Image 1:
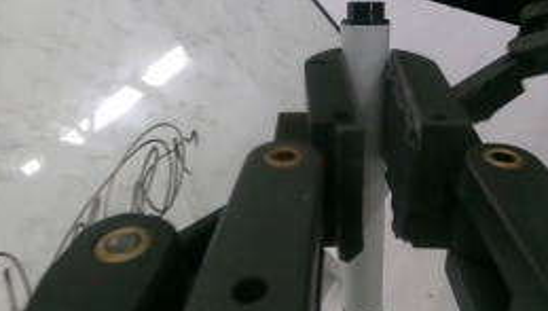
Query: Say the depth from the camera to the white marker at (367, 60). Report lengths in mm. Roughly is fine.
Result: 104 mm.
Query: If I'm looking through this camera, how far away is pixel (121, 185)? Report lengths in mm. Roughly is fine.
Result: 211 mm.
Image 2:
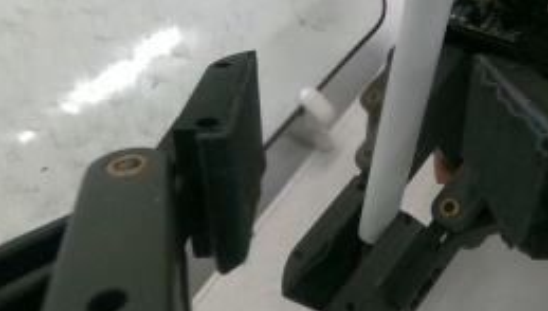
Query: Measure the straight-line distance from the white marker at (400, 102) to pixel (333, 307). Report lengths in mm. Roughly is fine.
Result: 61 mm.
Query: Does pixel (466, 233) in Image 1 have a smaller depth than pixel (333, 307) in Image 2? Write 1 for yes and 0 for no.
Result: 1
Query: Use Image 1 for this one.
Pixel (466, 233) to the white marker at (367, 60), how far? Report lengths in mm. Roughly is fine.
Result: 46 mm.
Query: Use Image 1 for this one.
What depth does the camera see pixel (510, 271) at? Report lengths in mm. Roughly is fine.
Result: 60 mm.
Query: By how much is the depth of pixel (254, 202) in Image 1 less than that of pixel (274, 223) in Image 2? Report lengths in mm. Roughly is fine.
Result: 170 mm.
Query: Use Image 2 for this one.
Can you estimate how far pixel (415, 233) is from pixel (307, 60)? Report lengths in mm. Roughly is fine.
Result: 153 mm.
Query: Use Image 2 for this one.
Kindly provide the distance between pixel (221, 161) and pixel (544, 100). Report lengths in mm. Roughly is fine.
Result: 59 mm.
